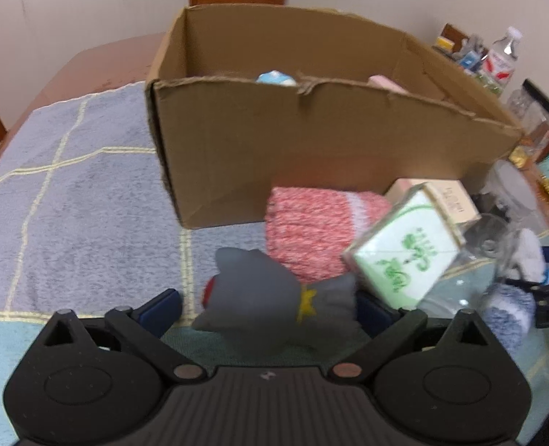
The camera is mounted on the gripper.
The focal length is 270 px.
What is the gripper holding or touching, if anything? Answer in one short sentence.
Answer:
It seems to have a soft grey item with a yellow mark between its fingers.
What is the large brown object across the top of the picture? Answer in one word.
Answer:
Box
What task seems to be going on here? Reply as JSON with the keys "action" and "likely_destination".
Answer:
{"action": "picking up an item from the cluttered table", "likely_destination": "the open container behind the items"}
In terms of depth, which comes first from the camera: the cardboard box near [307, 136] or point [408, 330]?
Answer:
Point [408, 330]
